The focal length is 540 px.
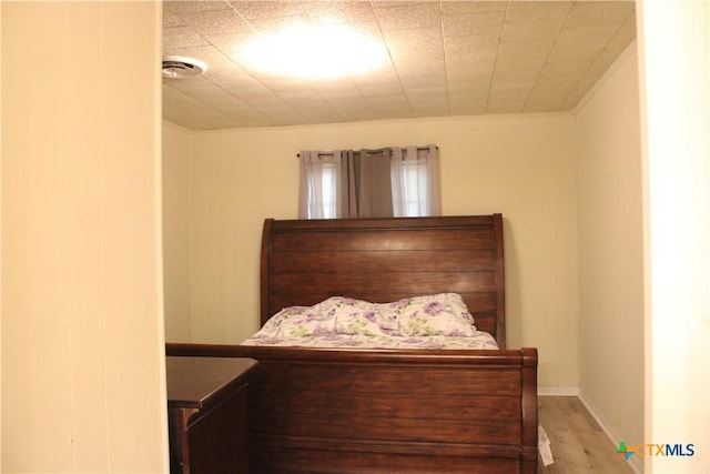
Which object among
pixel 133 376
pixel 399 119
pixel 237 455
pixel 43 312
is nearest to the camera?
pixel 43 312

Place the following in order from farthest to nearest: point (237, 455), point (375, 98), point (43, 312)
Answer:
point (375, 98)
point (237, 455)
point (43, 312)

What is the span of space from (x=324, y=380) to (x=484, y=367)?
2.63 ft

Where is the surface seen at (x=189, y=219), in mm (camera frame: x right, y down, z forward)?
(-1482, -159, 4836)

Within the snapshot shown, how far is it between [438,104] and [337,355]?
217cm

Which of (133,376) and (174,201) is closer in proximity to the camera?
(133,376)

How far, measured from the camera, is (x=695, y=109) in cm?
92

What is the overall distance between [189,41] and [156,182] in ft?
5.52

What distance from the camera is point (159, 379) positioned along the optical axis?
3.81ft

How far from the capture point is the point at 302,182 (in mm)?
4594

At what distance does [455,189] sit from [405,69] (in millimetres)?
1537

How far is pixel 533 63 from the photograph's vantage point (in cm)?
306

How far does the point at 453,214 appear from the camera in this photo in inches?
175

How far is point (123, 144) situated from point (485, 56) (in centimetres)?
231

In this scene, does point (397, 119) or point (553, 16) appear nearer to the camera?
point (553, 16)

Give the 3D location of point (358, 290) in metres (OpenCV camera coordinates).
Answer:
(0.03, 0.42, 4.28)

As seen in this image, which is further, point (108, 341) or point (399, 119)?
point (399, 119)

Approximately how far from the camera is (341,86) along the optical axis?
3.48 m

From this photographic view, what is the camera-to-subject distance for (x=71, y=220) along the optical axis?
0.95 meters

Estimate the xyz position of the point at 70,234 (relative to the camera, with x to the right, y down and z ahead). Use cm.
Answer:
(-50, 0, 95)

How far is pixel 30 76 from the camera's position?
90 cm

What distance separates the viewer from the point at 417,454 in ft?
8.70

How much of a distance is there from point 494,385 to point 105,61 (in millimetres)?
2214
